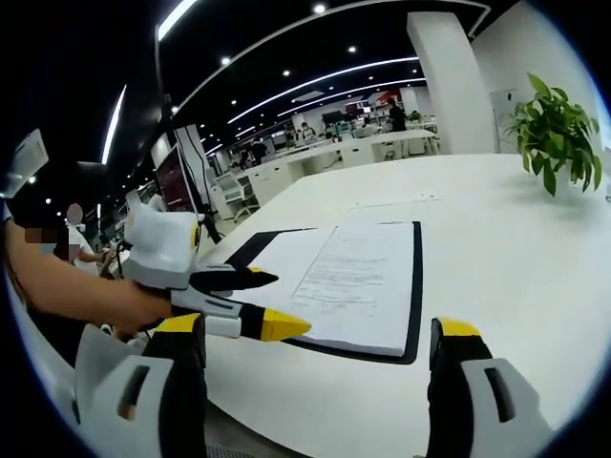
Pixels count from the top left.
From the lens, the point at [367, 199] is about 60.8 centimeters away.
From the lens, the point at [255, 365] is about 22.3 centimeters away.
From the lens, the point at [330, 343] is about 22.3 centimeters away.
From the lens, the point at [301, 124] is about 544.8 centimeters away.
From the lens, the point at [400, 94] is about 490.2 centimeters away.
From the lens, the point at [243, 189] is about 317.7 centimeters away.
